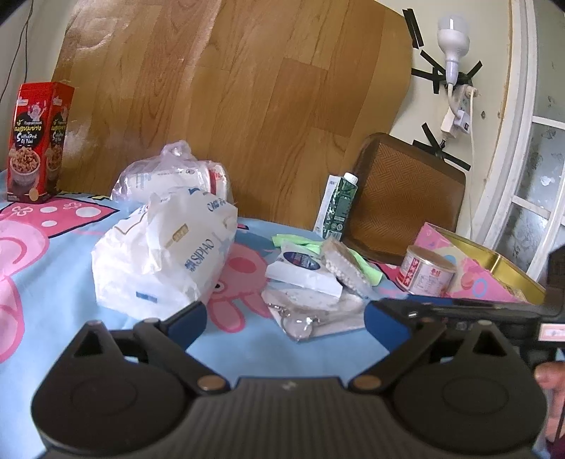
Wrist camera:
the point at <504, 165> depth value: 53.2 centimeters
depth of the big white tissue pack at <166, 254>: 14.7 centimeters
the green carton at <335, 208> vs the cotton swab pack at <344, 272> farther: the green carton
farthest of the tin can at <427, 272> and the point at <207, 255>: the tin can at <427, 272>
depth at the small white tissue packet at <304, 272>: 24.9 centimeters
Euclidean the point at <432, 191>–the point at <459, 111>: 19.9 centimeters
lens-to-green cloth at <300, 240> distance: 34.9 centimeters
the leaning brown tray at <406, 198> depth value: 52.3 centimeters
